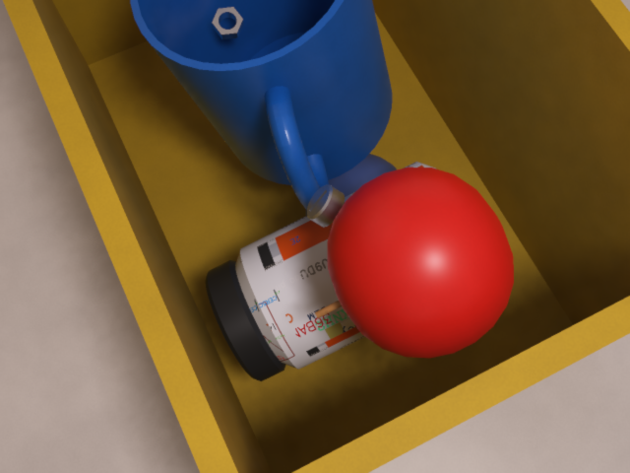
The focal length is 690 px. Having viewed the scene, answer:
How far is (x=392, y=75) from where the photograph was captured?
0.433m

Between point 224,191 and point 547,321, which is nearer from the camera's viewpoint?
point 547,321

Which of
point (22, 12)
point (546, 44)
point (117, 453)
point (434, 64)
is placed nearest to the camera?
point (22, 12)

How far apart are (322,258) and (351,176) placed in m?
0.071

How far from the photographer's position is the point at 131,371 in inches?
14.76

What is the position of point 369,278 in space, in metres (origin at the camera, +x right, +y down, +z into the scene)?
(0.017, 0.013, 0.216)

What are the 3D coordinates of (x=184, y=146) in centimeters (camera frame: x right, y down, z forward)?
(-7.9, -5.4, 41.7)

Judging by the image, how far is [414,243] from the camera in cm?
21.1

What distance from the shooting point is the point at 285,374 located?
14.60 inches

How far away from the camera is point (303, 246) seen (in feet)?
0.972

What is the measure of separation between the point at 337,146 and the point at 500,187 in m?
0.117

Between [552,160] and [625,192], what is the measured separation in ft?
0.157

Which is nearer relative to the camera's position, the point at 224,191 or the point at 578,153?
the point at 578,153

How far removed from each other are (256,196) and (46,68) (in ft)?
0.585

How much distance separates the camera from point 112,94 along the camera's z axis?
0.429 metres

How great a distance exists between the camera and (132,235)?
220 mm

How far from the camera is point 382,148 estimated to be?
1.364ft
